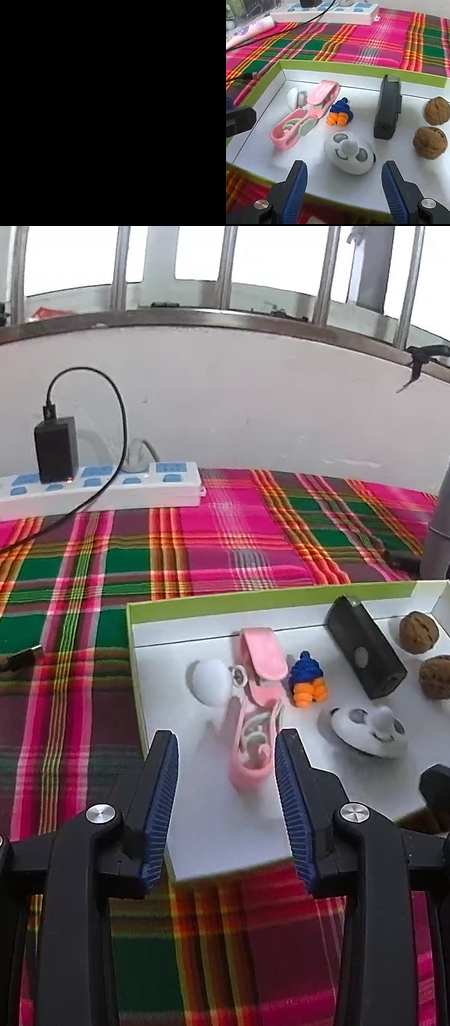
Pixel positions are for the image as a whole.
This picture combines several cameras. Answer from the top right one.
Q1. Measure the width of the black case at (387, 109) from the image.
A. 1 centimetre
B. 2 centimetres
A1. B

